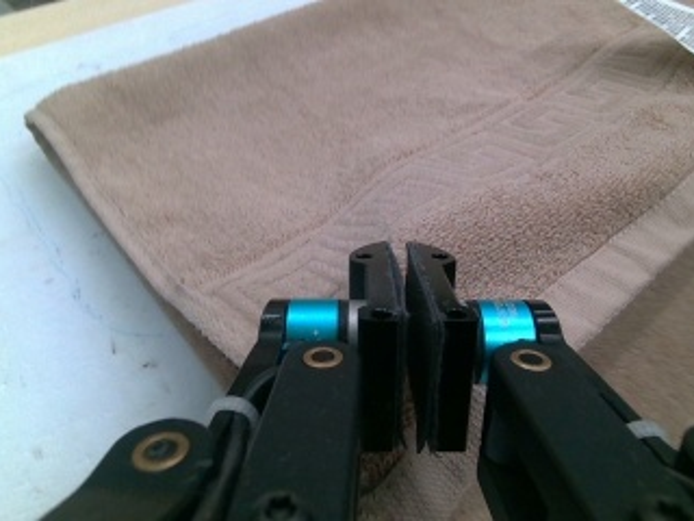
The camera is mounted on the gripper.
Where along the depth axis is point 18,35, counting from the camera?
The depth is 274 mm.
Where along the depth axis is point 133,365, counting from the camera?
The depth is 167 mm.
Where along the depth axis is point 315,370, counting from the camera?
The depth is 70 mm.
Where along the depth axis is point 46,37, counting from the camera?
The depth is 274 mm.
Where along the depth axis is point 313,100, counting from the camera?
The depth is 231 mm.
Where along the depth axis is point 228,181, counting from the camera?
The depth is 200 mm.
